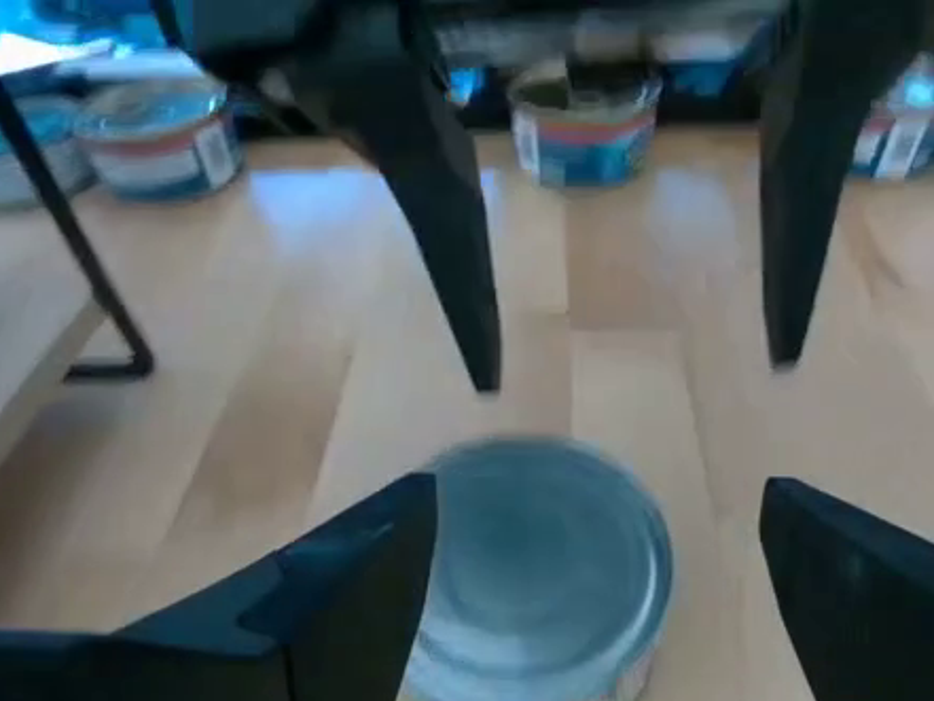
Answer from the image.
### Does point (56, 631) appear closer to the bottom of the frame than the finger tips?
yes

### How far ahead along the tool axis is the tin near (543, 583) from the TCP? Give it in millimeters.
about 47 mm

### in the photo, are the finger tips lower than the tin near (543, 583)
no

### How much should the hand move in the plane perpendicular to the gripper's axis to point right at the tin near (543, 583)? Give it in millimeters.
left 9 mm, down 49 mm

